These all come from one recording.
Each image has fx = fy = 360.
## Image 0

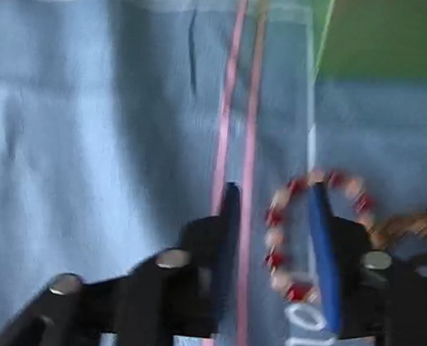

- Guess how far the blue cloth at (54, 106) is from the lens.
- ~200 mm
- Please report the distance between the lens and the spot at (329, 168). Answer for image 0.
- ~168 mm
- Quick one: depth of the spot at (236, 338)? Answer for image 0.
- ~144 mm
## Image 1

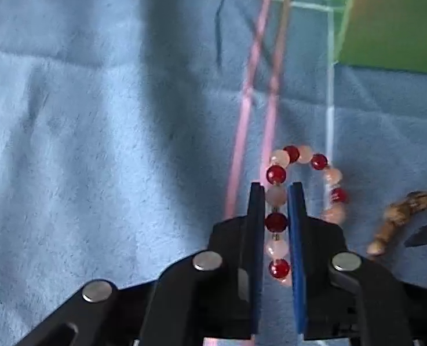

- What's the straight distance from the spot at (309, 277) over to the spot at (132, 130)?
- ~130 mm
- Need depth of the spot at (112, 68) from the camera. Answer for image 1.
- ~202 mm
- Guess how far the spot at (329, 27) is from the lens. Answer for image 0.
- ~144 mm
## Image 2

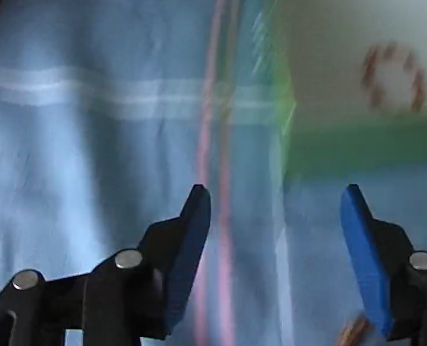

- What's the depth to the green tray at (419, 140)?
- ~159 mm
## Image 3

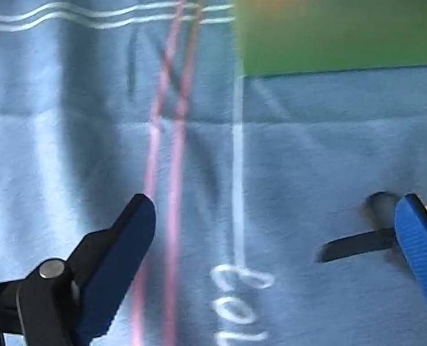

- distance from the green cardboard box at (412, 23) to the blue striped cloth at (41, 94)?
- ~229 mm
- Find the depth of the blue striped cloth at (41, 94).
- ~216 mm
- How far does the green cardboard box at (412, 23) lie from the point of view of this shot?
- ~148 mm
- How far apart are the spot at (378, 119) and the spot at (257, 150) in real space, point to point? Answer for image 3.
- ~66 mm
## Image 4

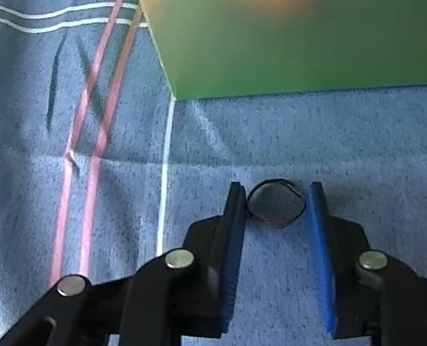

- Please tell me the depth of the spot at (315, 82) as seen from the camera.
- ~140 mm
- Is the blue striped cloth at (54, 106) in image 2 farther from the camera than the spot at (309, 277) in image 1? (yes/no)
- Yes
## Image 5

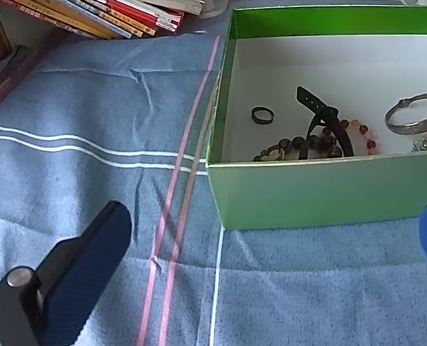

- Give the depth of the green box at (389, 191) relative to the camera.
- ~203 mm
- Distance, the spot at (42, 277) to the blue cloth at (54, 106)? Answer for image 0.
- ~100 mm
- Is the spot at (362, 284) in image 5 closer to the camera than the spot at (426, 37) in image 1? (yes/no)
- No
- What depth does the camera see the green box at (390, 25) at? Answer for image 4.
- ~106 mm
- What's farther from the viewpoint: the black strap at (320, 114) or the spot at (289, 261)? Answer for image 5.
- The black strap at (320, 114)
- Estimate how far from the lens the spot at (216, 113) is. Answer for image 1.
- ~184 mm
